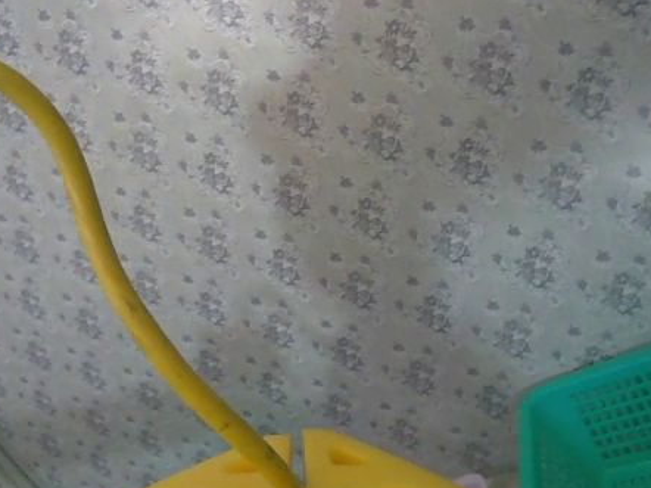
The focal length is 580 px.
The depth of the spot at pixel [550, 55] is 20.2 inches.
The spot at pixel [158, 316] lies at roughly 28.3 inches from the camera.
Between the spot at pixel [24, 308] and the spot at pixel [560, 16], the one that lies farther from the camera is the spot at pixel [24, 308].
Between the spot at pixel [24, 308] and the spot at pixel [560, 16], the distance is 28.5 inches.
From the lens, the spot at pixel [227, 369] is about 28.8 inches away.
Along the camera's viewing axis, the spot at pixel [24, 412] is 33.5 inches out.
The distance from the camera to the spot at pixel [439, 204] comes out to 23.1 inches.
